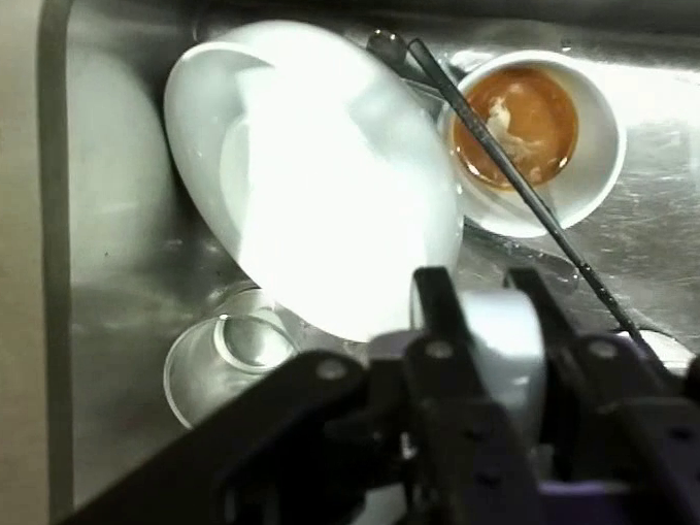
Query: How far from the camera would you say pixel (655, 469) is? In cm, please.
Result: about 9.2cm
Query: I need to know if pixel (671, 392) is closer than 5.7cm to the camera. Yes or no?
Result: no
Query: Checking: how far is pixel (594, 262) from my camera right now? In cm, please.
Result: about 43.7cm
